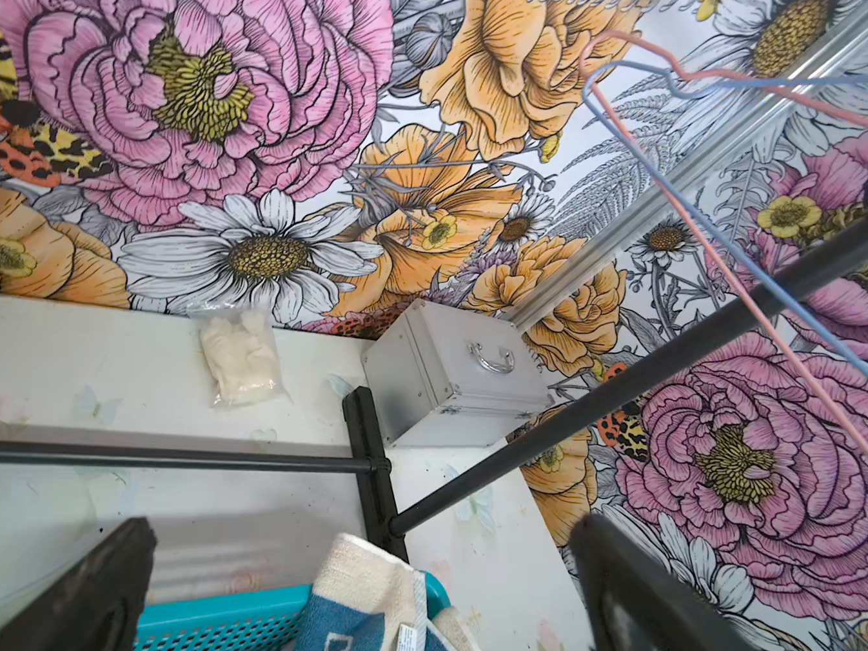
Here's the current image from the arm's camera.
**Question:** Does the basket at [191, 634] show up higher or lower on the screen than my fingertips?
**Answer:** lower

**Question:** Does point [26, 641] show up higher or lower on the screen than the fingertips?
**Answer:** lower

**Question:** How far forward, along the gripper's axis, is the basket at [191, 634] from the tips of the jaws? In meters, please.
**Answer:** approximately 0.123 meters

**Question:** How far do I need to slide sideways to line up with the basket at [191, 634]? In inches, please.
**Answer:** left 5.3 inches

